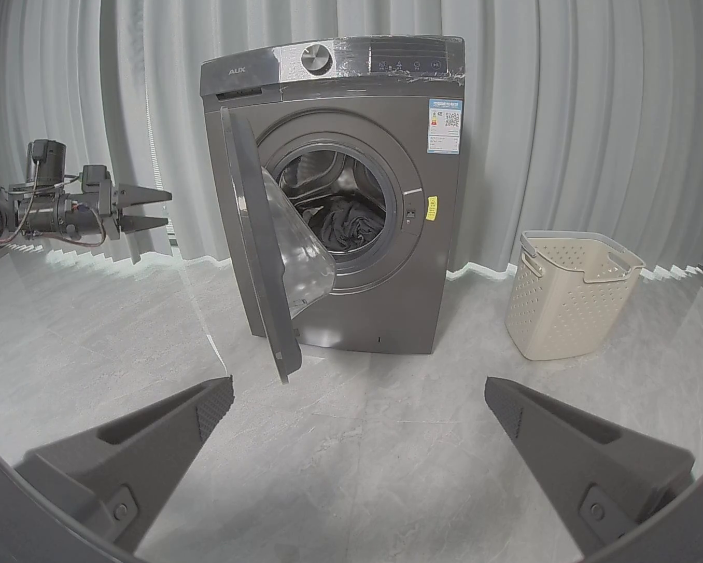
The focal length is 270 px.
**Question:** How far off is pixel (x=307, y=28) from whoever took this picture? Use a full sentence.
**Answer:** From the lens, pixel (x=307, y=28) is about 75.5 cm away.

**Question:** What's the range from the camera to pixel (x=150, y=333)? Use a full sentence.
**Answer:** The range from the camera to pixel (x=150, y=333) is 91.1 cm.

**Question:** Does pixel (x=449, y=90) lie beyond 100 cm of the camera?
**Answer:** No

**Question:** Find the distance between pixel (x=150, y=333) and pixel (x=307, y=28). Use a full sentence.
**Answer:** Taking depth into account, pixel (x=150, y=333) and pixel (x=307, y=28) are 133.9 cm apart.

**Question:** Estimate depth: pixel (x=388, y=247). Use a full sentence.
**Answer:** The depth of pixel (x=388, y=247) is 64.1 cm.

